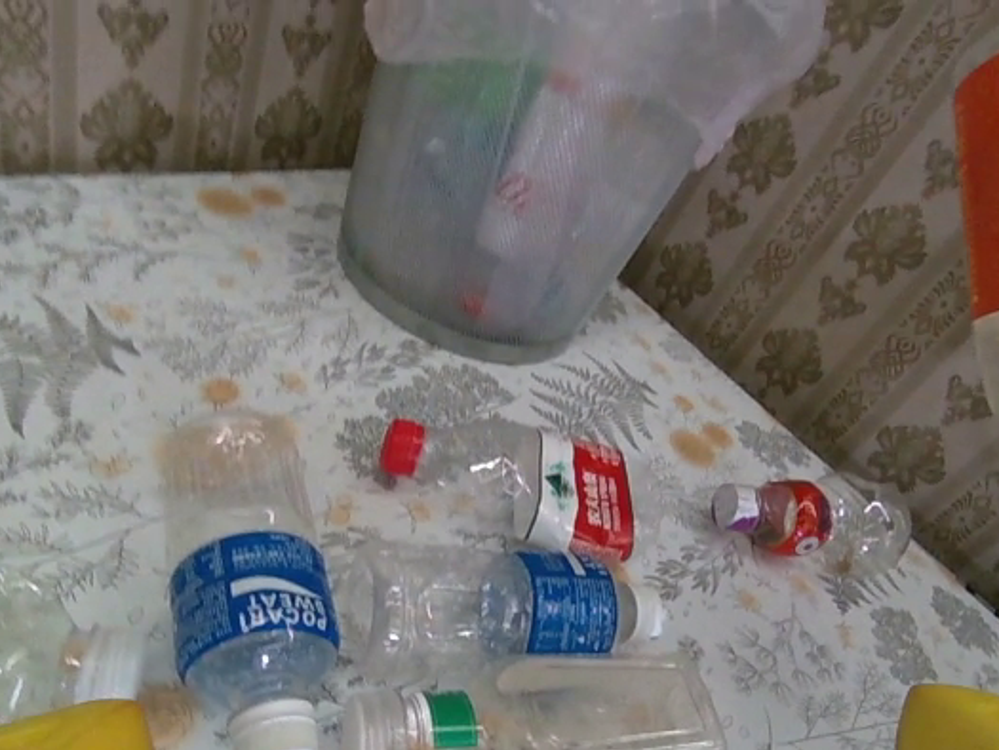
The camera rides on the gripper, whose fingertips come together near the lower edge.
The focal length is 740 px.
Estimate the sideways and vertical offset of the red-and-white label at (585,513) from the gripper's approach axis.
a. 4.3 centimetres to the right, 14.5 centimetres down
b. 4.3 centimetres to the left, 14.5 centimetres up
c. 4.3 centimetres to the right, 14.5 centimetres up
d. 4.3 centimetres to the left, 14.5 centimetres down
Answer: a
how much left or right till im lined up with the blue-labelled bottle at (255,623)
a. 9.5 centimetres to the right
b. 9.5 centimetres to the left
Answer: b
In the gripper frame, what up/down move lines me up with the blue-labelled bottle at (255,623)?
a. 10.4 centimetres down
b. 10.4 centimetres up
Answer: a
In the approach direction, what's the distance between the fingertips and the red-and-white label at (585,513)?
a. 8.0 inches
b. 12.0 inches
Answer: b
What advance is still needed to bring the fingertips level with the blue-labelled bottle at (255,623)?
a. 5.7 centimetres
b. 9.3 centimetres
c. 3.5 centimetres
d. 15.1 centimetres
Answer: d
